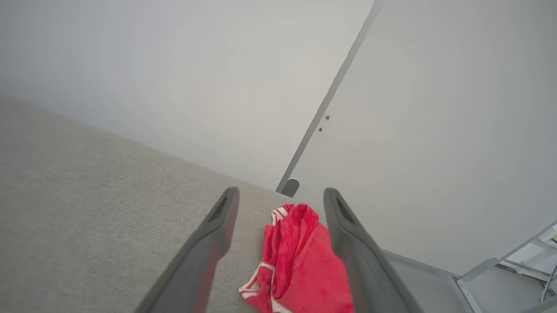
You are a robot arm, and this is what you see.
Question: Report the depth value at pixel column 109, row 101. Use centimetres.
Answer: 49.3 cm.

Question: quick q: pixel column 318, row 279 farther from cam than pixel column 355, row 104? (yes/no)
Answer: No.

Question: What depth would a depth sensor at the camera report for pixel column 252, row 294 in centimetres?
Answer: 23.5 cm.

